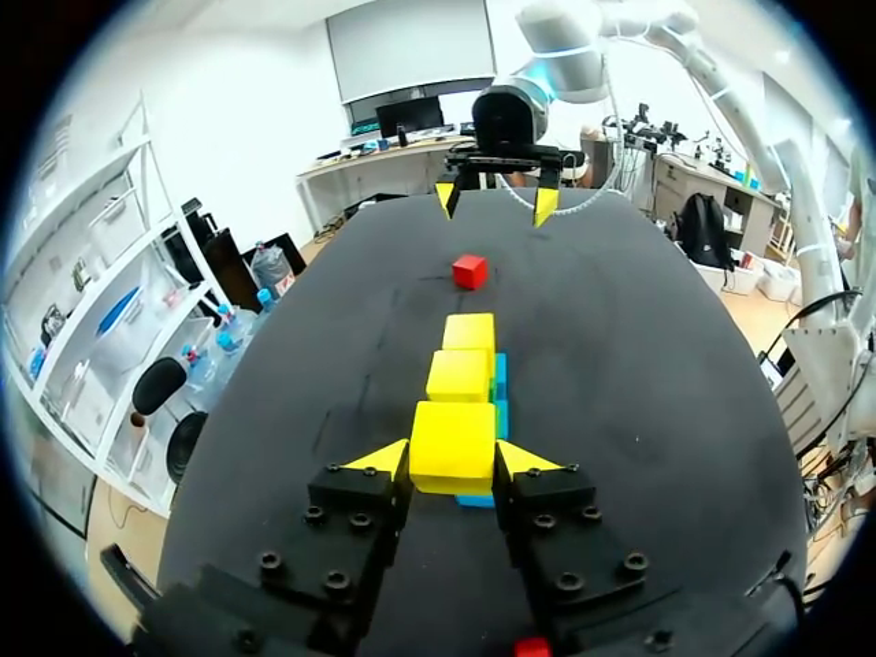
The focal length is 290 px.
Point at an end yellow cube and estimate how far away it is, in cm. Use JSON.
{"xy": [467, 331], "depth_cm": 17.6}
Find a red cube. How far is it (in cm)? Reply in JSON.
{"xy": [470, 270], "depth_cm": 33.8}
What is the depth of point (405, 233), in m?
0.52
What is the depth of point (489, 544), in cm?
15.6
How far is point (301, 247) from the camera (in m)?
2.53
